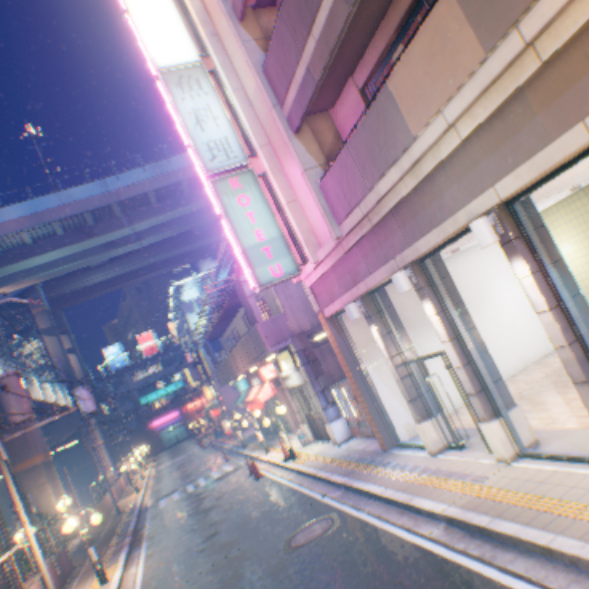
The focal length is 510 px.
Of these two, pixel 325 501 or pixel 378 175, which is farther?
pixel 325 501

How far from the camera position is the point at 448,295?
998cm

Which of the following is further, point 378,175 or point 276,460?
point 276,460

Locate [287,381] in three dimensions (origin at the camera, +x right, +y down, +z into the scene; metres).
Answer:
(-0.18, 3.74, 22.61)

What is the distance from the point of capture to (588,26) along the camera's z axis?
4.94 metres

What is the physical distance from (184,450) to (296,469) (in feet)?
160

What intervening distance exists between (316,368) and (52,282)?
5713 cm

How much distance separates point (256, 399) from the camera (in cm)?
2755

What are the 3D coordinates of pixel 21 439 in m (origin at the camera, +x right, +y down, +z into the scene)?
(-15.01, 8.00, 30.97)

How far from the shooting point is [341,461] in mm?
16384

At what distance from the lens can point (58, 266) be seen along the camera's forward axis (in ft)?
186

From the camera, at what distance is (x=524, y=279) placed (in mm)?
7255

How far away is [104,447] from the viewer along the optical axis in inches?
2421

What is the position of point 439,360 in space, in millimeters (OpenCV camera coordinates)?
(4638, 2068, 15849)

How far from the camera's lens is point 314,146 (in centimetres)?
1206

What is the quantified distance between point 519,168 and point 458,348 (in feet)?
14.0

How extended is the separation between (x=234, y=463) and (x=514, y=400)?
818 inches

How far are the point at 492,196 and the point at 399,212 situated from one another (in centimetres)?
256

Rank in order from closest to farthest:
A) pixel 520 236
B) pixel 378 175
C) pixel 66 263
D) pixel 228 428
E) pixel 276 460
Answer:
pixel 520 236 → pixel 378 175 → pixel 276 460 → pixel 228 428 → pixel 66 263

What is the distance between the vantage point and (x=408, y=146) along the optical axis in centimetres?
819

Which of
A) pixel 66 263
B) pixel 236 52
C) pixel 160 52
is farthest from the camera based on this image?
pixel 66 263

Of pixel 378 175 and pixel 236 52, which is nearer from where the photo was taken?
pixel 378 175

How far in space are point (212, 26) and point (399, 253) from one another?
9.13 meters
